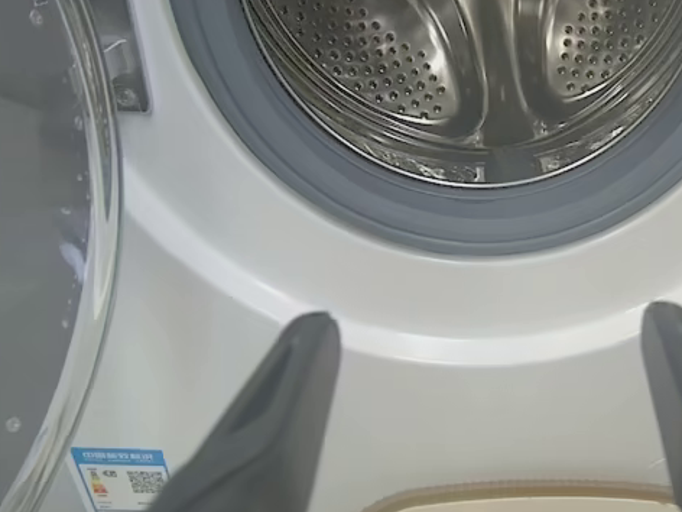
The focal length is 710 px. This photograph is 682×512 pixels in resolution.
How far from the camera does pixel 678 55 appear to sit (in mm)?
399

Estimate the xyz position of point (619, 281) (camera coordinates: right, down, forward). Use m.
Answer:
(0.183, 0.018, 0.448)

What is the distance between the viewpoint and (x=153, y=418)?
0.535m

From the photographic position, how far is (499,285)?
1.523ft

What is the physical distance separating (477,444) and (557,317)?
11.8 cm

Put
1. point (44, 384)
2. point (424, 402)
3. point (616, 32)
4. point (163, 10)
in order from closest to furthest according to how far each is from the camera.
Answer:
point (44, 384) → point (163, 10) → point (424, 402) → point (616, 32)

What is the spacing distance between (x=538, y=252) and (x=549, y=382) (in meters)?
0.097

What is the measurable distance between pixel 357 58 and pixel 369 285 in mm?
327

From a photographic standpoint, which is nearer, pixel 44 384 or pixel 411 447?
pixel 44 384

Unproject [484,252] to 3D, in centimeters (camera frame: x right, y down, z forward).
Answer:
(9.2, -0.1, 45.3)

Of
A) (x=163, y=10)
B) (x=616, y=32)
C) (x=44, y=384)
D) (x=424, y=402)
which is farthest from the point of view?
(x=616, y=32)

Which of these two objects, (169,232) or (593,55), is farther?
(593,55)

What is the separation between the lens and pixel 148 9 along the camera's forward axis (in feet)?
1.318

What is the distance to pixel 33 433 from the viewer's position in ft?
0.849

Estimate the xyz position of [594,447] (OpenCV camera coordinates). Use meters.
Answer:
(0.188, 0.146, 0.507)

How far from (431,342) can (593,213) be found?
14.2cm

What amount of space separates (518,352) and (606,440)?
10.8 cm

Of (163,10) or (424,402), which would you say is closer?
(163,10)

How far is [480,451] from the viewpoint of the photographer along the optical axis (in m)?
0.521

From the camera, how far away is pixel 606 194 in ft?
1.375

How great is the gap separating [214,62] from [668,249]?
11.64 inches

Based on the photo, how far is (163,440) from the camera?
21.47 inches

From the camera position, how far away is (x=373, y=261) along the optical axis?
46.8 cm
